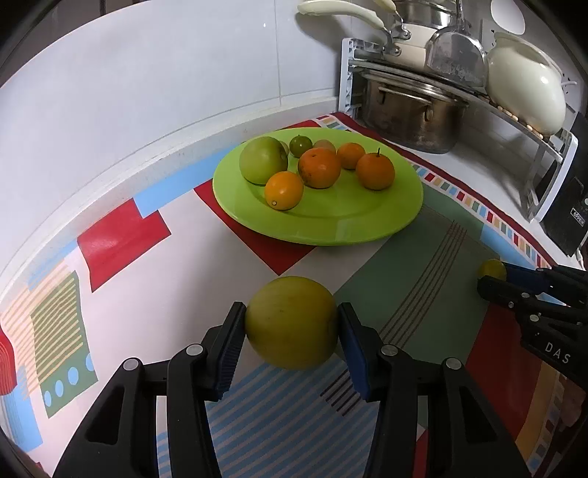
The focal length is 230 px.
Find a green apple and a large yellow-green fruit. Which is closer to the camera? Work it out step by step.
Green apple: pixel (263, 159), depth ≈ 19.5 cm
Large yellow-green fruit: pixel (290, 322), depth ≈ 9.3 cm
Depths: 9.3 < 19.5
Closer to the camera: large yellow-green fruit
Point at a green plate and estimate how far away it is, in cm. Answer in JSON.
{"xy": [368, 220], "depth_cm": 17.9}
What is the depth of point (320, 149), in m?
0.20
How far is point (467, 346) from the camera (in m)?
0.12
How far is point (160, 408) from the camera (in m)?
0.10
